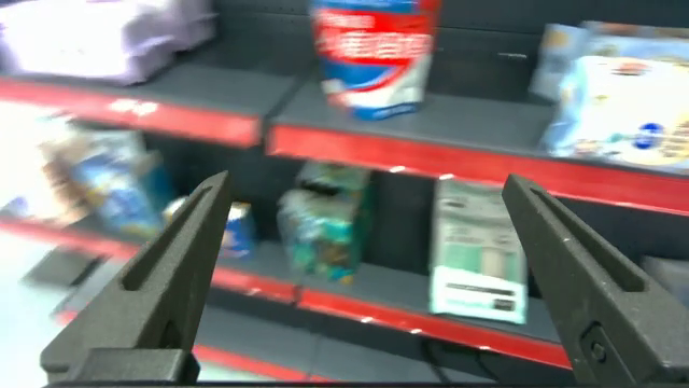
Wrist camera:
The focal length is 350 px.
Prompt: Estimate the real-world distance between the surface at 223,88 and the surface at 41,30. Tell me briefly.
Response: Around 25.5cm.

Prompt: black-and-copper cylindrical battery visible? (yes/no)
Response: no

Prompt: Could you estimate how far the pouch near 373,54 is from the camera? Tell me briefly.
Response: Maybe 43.5cm.

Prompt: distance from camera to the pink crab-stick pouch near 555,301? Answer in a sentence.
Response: I don't see the pink crab-stick pouch anywhere in the frame.

